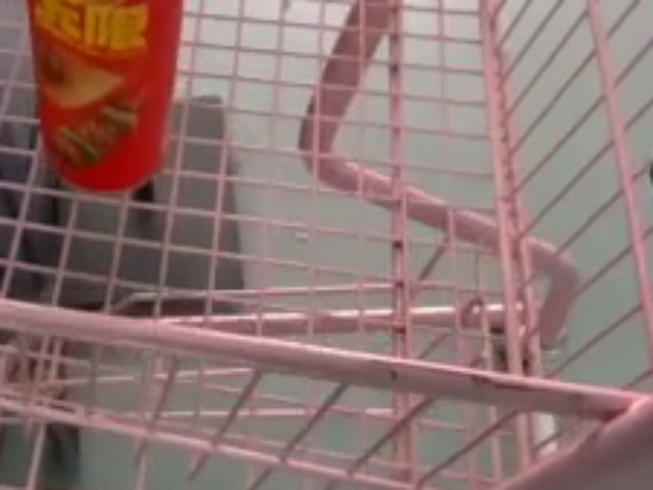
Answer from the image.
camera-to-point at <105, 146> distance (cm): 38.2
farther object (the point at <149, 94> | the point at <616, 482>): point at <149, 94>
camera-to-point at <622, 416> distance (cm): 23.7
